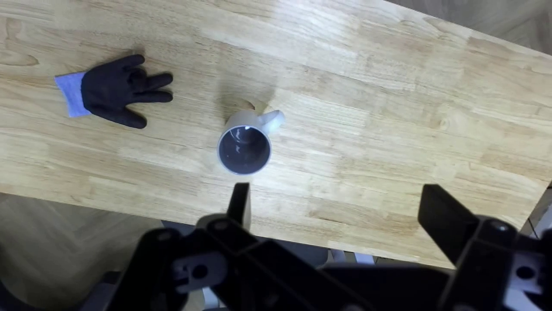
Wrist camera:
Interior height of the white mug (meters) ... 0.12 m
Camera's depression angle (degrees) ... 68°
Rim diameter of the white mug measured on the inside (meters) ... 0.08 m
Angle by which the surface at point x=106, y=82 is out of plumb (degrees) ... 87°
